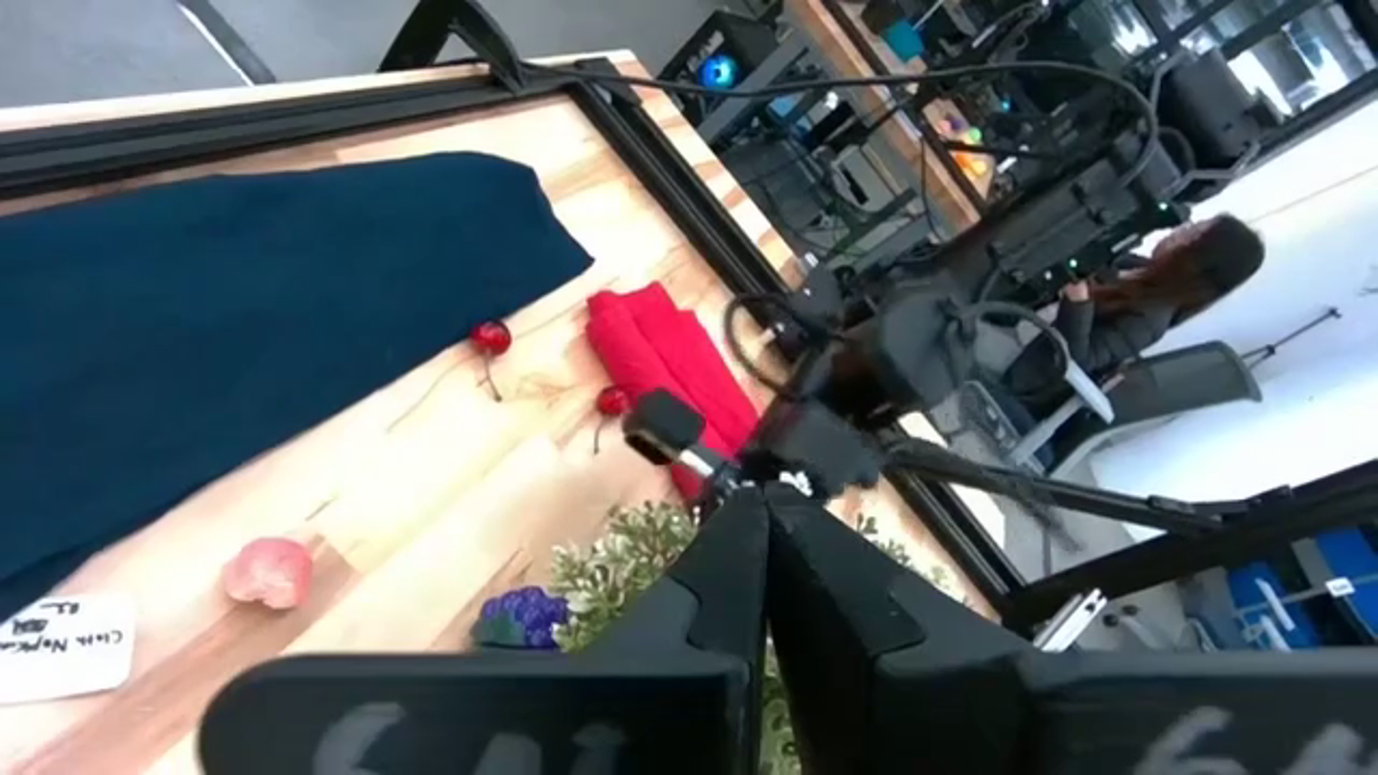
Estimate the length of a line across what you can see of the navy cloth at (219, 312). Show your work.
Physical size ≈ 14.4 cm
Endpoints: (146, 189), (294, 436)
Size in the image = √((294 - 146)² + (436 - 189)²) = 288 px
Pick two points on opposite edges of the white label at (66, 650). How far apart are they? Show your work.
Physical size ≈ 3.3 cm
Endpoints: (61, 599), (71, 693)
Size in the image = √((71 - 61)² + (693 - 599)²) = 95 px
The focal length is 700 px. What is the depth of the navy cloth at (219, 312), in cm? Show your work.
Depth = focal length × physical size / size in the image = 700 × 14.4 / 288 = 35.0 cm
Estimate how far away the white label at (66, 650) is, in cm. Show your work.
Depth = focal length × physical size / size in the image = 700 × 3.3 / 95 = 24.3 cm
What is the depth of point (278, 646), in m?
0.289
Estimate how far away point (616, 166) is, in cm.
69.3
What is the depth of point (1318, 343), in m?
4.249
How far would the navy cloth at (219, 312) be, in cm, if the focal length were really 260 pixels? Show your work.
Depth = focal length × physical size / size in the image = 260 × 14.4 / 288 = 13.0 cm
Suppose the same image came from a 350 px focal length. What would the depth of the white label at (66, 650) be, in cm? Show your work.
Depth = focal length × physical size / size in the image = 350 × 3.3 / 95 = 12.2 cm
